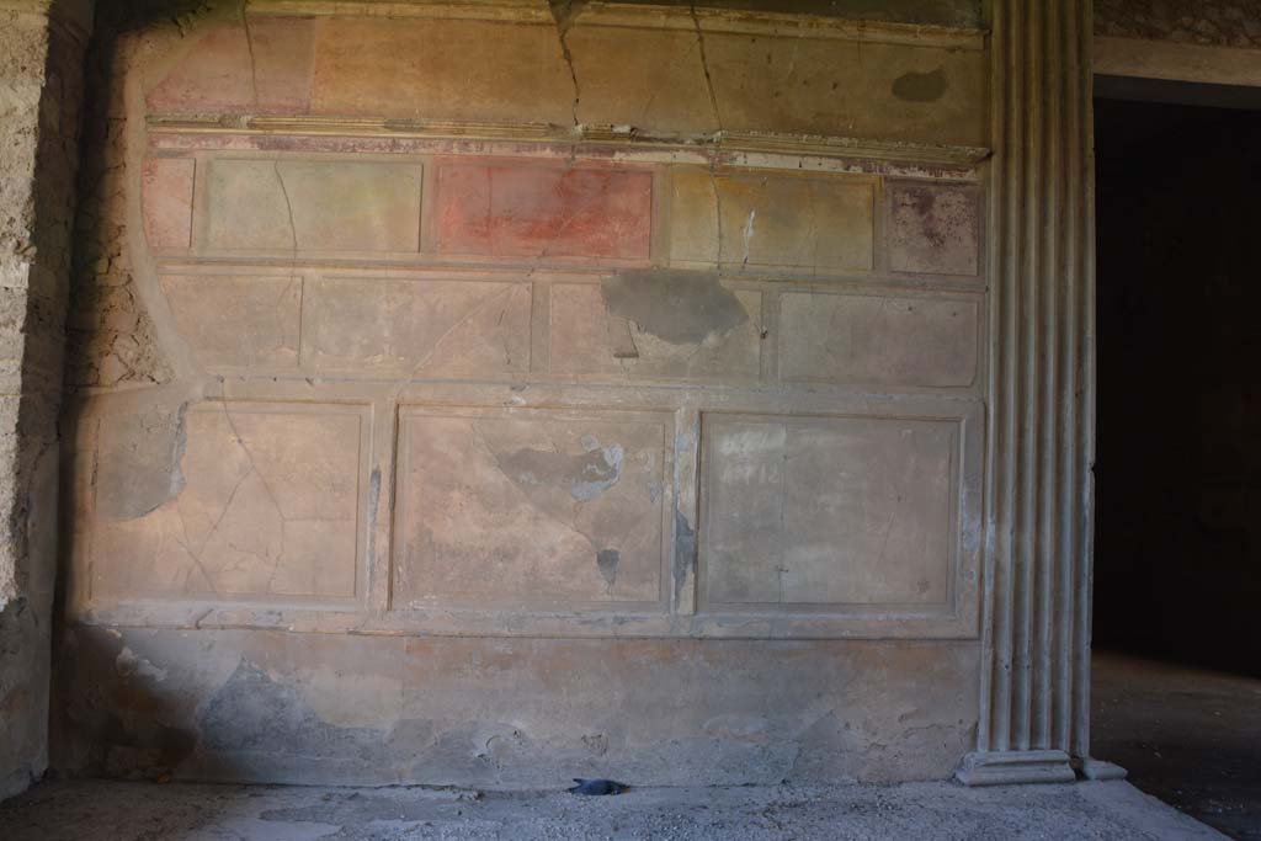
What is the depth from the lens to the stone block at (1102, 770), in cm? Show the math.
Edge pixels: (1082, 767), (1127, 775)
True size parallel to the image plane ≈ 22.0 cm
Size in pixels = √((1127 − 1082)² + (775 − 767)²) = 46 px
Focal length ≈ 940 px
Distance = focal length × true size / size in pixels = 940 × 22.0 / 46 = 449.6 cm
